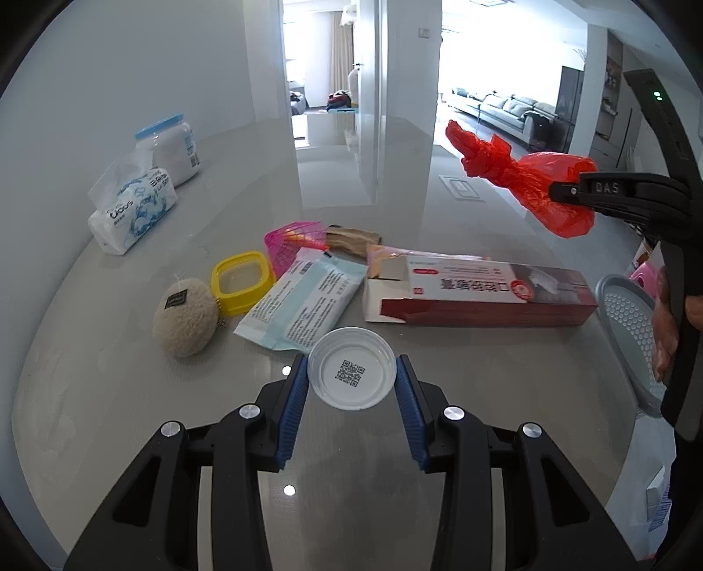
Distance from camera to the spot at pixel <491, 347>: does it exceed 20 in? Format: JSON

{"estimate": false}

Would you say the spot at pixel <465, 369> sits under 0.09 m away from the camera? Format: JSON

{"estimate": false}

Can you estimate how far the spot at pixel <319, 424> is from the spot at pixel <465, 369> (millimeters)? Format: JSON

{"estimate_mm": 121}

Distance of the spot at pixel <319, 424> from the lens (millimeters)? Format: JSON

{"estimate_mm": 174}

